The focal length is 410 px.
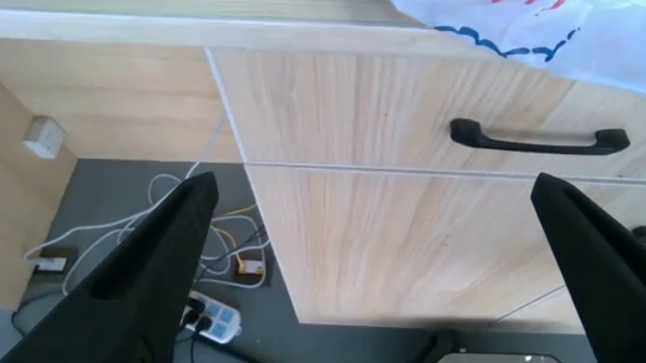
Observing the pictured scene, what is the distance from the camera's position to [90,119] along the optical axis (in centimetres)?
104.8

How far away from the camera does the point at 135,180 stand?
1154mm

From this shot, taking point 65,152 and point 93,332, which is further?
point 65,152

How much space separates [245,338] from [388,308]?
376 millimetres

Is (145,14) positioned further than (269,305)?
No

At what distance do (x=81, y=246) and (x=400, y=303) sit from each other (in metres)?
0.817

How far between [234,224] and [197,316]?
244 mm

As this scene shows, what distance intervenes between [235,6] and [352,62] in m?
0.071

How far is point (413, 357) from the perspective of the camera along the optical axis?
3.071 feet

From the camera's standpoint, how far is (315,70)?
0.255m

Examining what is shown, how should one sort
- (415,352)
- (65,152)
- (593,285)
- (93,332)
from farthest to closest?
(65,152) → (415,352) → (593,285) → (93,332)

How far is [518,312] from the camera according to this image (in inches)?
30.66

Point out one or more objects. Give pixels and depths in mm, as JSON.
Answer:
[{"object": "drawer handle", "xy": [540, 147], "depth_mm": 286}]

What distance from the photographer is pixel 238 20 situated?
8.90 inches

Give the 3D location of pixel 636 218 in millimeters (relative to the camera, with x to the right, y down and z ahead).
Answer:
(324, 38, 403)

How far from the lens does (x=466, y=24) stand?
0.183 m

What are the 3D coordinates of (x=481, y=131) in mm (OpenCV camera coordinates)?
(112, -36, 287)

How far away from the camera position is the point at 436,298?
71.6cm
